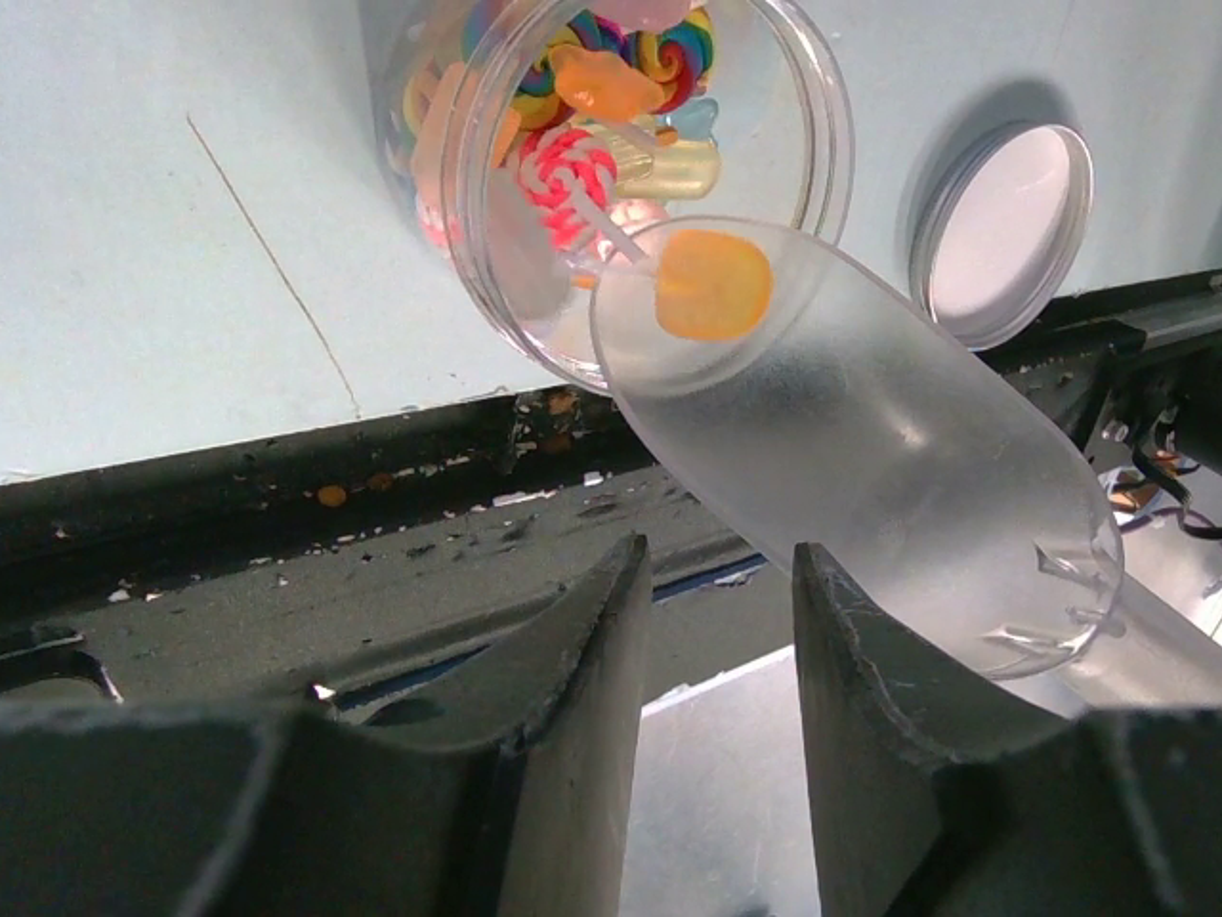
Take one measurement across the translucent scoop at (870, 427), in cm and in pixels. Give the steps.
True span ≈ 5.9 cm
Edge pixels: (766, 553), (947, 336)
Span in the image = √((947 - 766)² + (553 - 336)²) = 283 px
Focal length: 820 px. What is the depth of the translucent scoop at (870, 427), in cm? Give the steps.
Distance from the camera = focal length · true span / span in the image = 820 · 5.9 / 283 = 17.1 cm
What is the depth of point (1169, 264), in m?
0.399
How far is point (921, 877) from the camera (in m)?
0.062
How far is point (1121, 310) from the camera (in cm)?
42.0
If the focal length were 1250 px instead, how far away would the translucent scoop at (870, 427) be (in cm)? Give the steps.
Distance from the camera = focal length · true span / span in the image = 1250 · 5.9 / 283 = 26.1 cm
